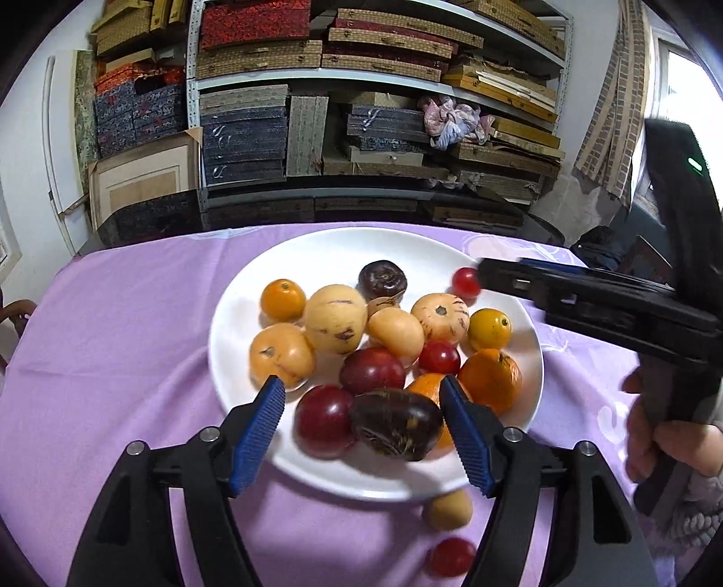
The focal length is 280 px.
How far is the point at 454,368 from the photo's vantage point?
0.583 feet

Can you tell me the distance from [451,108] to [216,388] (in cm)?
142.2

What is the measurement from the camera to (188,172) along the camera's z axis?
0.908 metres

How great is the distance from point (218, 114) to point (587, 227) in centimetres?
194.8

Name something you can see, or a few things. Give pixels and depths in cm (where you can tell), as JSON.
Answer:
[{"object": "tan round fruit", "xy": [448, 510], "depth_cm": 11.9}, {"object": "lilac tablecloth", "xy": [136, 316], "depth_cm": 21.9}, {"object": "red cherry tomato", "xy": [452, 556]}]

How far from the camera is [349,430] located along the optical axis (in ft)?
0.443

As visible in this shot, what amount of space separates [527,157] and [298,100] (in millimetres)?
1170

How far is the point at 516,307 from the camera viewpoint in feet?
0.743

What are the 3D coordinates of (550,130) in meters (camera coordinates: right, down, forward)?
(1.101, -1.046, 1.110)

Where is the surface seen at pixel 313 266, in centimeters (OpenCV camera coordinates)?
(-4.9, -4.1, 26.7)

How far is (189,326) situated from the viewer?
0.728ft

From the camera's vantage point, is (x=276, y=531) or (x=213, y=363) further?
(x=213, y=363)

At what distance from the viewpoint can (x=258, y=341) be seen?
6.53 inches

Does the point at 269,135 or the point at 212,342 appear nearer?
the point at 212,342

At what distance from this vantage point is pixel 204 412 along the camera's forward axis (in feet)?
0.532

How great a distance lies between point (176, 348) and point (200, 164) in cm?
114.7

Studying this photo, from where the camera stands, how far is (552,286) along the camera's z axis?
3.85 inches

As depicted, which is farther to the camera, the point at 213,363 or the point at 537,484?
the point at 213,363
